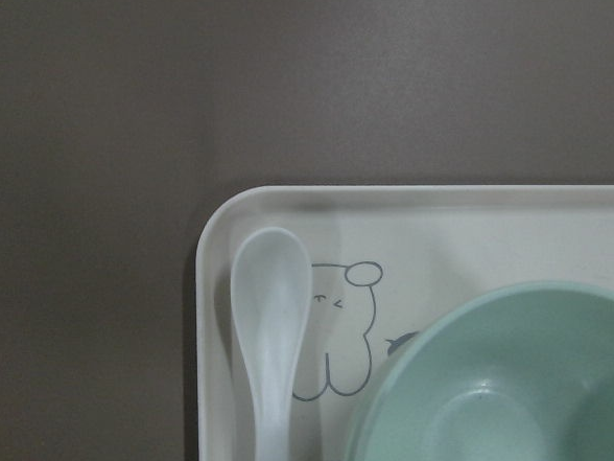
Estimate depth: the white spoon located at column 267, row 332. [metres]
0.214

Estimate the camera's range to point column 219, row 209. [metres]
0.220

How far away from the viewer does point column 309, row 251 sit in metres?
0.235

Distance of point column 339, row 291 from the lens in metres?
0.235

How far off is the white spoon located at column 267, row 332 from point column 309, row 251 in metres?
0.045

